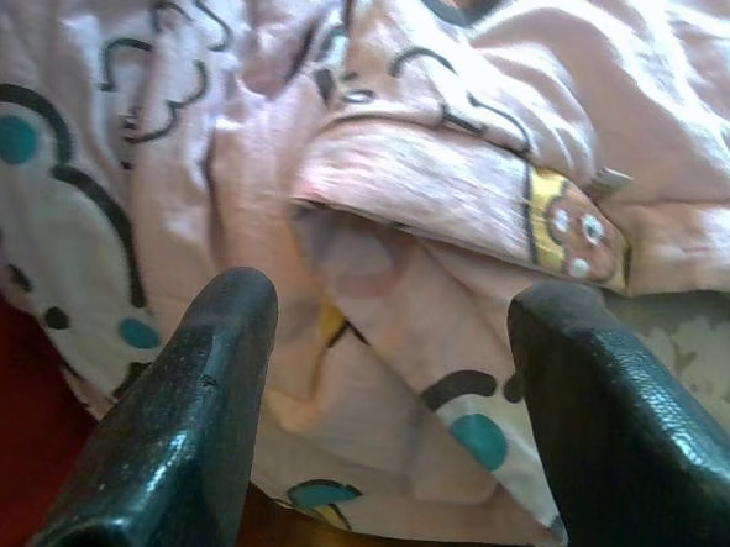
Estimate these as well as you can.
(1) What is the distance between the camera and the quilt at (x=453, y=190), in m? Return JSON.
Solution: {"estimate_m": 0.201}
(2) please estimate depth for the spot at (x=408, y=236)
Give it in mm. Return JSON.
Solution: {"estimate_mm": 212}
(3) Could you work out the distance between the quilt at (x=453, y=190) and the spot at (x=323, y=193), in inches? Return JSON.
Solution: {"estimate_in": 2.1}
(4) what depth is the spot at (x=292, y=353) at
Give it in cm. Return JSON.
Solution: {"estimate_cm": 24.5}
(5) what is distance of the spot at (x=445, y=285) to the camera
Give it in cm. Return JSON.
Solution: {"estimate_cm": 21.6}
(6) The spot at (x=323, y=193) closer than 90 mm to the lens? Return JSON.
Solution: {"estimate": false}
